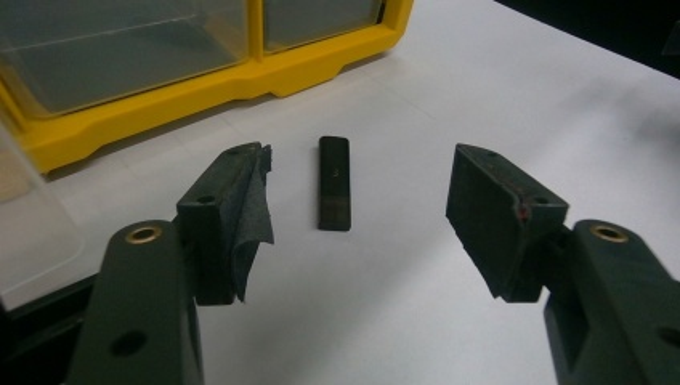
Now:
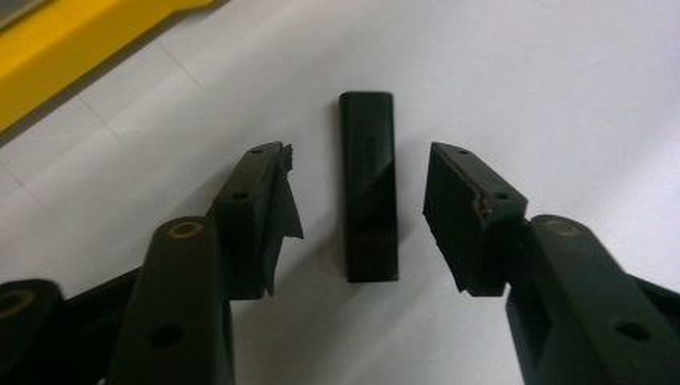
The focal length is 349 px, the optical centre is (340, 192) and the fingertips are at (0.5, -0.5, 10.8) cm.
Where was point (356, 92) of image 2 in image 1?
[328, 138]
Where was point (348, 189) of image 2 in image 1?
[322, 198]
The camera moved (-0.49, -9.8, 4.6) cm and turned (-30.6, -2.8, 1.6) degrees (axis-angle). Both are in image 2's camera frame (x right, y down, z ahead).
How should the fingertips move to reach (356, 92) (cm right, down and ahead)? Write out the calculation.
In image 1: (328, 138)
Lens distortion: small
With the camera's turn undone = (328, 138) rotated by (30.6, 2.8, -1.6) degrees = (339, -94)
Shift in y = -94 - 92 = -186 px
Pixels from centre = -94 - 192 = -286 px
Depth = (focal length × move down - pixels from centre × move ahead) / shift = (349 × (-9.8) - (-286) × 4.6) / (-186) = (-3420.2 - (-1315.6)) / (-186) = -2104.6 / (-186) = 11.3 cm
Right of the camera = (x - centre x) × depth / focal length = (356 - 340) × 11.3 / 349 = 0.5 cm
Down from the camera = (y - centre y) × depth / focal length = (92 - 192) × 11.3 / 349 = -3.2 cm
Offset = (right, down, depth) - fingertips = (0.5, -3.2, 11.3) - (0.5, -0.5, 10.8) = (0.0, -2.7, 0.5) cm
Between the fingers? no
